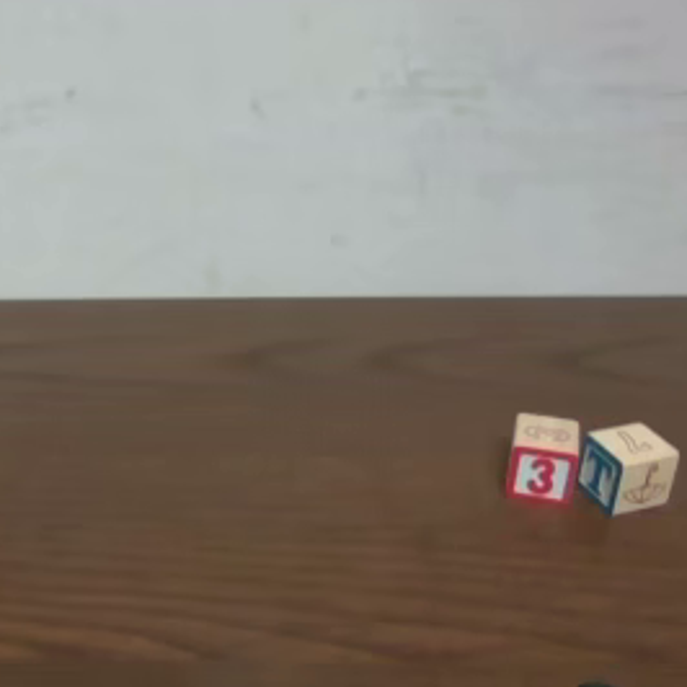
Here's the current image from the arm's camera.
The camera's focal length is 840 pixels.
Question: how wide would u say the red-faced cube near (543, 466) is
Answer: Around 29 millimetres across.

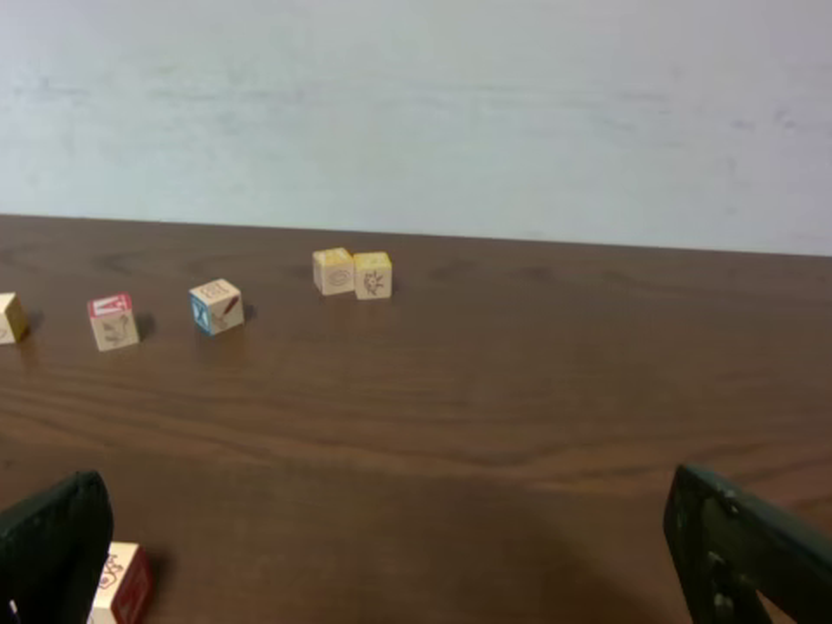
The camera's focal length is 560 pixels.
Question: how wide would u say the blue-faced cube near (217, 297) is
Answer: Around 36 millimetres across.

